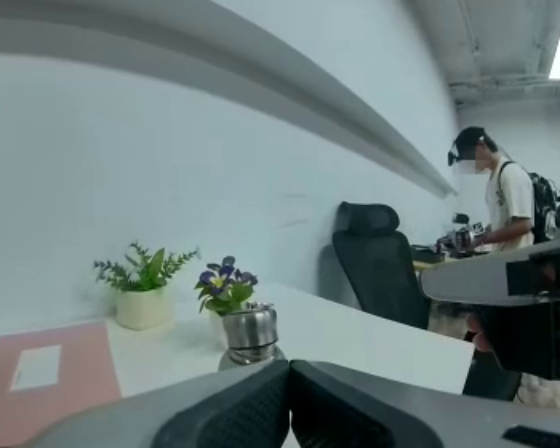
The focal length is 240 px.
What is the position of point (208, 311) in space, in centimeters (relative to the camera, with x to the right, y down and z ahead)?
(-17.1, 20.7, 54.4)

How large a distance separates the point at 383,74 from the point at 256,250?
1089 millimetres

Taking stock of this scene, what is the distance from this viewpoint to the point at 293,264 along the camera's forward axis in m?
0.921

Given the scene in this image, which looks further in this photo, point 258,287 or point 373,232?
point 373,232

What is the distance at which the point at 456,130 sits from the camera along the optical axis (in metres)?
3.337

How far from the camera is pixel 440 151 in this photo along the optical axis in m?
2.238

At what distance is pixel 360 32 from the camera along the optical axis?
919 millimetres

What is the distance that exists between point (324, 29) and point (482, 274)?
944 mm

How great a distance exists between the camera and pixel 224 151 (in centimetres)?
68.0

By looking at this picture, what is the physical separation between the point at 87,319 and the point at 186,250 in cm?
29.3

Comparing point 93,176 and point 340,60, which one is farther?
point 340,60

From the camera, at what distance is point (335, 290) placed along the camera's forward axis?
1155 mm

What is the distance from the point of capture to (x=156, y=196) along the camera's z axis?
0.550 meters

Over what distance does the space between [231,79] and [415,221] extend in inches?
80.34

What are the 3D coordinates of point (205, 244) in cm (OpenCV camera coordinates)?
(-20.6, 5.4, 65.2)

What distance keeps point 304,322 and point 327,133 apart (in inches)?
32.51

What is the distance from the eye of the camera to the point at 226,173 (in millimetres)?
690

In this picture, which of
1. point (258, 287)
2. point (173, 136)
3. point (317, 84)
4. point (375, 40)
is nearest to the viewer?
point (173, 136)

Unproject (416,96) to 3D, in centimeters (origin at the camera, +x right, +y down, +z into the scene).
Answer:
(99.4, -95.1, 154.2)

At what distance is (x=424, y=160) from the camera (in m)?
1.807

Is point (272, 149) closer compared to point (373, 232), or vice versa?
point (272, 149)

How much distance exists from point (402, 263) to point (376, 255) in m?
0.191

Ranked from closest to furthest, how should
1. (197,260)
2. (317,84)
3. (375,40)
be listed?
(197,260) → (317,84) → (375,40)
